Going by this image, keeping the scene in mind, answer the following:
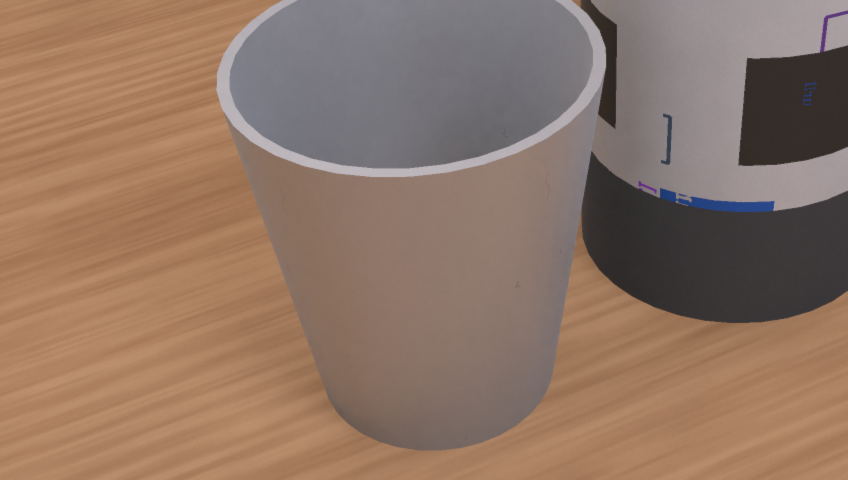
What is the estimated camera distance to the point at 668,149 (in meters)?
0.379

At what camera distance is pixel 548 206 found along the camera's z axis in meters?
0.330

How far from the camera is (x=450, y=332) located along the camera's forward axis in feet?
1.129

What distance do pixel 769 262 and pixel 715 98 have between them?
56mm

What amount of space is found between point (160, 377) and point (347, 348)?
0.250ft

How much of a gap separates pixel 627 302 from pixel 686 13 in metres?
0.099

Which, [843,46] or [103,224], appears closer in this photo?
[843,46]

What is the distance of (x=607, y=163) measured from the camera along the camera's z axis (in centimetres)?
40.1

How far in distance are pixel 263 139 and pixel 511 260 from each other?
63 mm

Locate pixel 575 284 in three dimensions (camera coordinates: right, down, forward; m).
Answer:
(0.045, 0.013, 0.426)

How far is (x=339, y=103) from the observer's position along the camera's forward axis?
386 millimetres

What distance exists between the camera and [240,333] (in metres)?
0.420

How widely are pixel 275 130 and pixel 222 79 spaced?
3.2 centimetres

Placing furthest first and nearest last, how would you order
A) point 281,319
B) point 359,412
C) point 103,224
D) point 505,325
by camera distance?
point 103,224
point 281,319
point 359,412
point 505,325

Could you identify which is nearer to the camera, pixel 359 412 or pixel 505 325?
pixel 505 325

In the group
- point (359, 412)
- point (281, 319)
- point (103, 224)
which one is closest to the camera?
point (359, 412)

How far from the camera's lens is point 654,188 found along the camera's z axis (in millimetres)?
390

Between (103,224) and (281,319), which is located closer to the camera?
(281,319)

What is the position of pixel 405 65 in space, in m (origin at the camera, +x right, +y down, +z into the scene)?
(-0.005, -0.047, 0.387)

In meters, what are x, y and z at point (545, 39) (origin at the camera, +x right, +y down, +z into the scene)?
(0.031, -0.051, 0.365)

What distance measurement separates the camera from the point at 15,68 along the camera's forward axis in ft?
1.781

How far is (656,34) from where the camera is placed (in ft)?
1.181

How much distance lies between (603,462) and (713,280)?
6.4 cm
